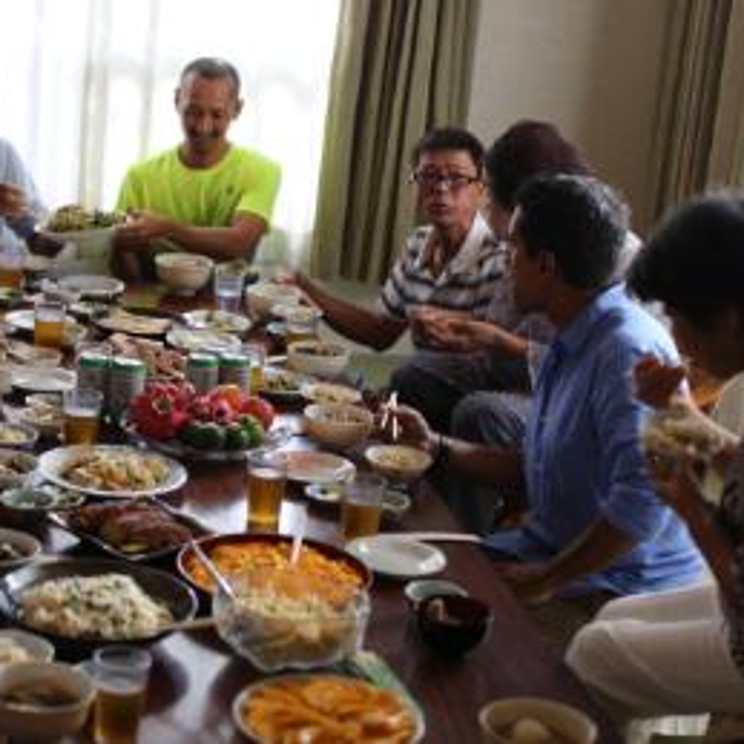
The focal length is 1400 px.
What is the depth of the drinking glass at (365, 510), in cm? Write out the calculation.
Edge pixels: (363, 473), (358, 537)
True span ≈ 11.0 cm
Span in pixels = √((363 − 358)² + (537 − 473)²) = 64 px
Depth = focal length × true span / span in pixels = 1400 × 11.0 / 64 = 240.6 cm
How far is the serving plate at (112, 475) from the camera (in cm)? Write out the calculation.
Edge pixels: (37, 468), (188, 475)
True span ≈ 27.8 cm
Span in pixels = √((188 − 37)² + (475 − 468)²) = 151 px
Depth = focal length × true span / span in pixels = 1400 × 27.8 / 151 = 257.7 cm
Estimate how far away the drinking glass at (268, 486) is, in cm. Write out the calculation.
Edge pixels: (266, 450), (266, 532)
True span ≈ 14.1 cm
Span in pixels = 532 − 450 = 82 px
Depth = focal length × true span / span in pixels = 1400 × 14.1 / 82 = 240.7 cm
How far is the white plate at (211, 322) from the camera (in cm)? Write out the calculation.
Edge pixels: (178, 315), (251, 326)
True span ≈ 20.2 cm
Span in pixels = √((251 − 178)² + (326 − 315)²) = 74 px
Depth = focal length × true span / span in pixels = 1400 × 20.2 / 74 = 382.2 cm
